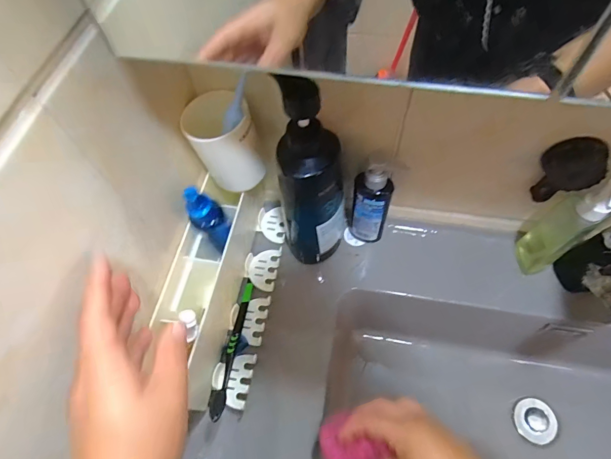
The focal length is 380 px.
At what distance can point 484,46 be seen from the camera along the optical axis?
0.561 meters

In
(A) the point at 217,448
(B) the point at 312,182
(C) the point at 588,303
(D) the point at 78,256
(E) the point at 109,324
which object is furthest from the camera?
(C) the point at 588,303

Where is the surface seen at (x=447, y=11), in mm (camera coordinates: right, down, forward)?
(213, -326, 560)

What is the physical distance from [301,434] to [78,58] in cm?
40.7

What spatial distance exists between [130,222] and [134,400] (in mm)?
153

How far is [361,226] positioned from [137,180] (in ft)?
0.926

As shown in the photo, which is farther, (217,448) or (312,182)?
(217,448)

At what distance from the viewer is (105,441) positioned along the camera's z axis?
0.670ft

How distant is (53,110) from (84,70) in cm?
3.4

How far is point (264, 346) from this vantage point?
0.463 m

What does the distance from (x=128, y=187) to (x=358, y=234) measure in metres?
0.302

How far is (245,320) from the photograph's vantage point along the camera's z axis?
0.467 metres

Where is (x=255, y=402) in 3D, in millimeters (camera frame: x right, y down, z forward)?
(-58, 200, 440)

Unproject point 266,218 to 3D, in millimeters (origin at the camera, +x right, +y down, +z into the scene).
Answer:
(-54, -16, 536)

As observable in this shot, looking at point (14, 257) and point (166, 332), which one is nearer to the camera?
point (14, 257)

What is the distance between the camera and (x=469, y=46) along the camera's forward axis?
0.577 m

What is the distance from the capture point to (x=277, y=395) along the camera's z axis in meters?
0.443

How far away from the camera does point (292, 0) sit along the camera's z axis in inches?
15.53

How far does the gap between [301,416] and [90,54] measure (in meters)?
0.398

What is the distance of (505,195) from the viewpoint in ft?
1.496

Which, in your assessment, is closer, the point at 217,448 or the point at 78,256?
the point at 78,256

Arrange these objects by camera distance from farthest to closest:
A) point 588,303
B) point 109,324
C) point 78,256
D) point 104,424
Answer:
point 588,303 > point 78,256 > point 109,324 > point 104,424

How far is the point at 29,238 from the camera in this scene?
22.5cm
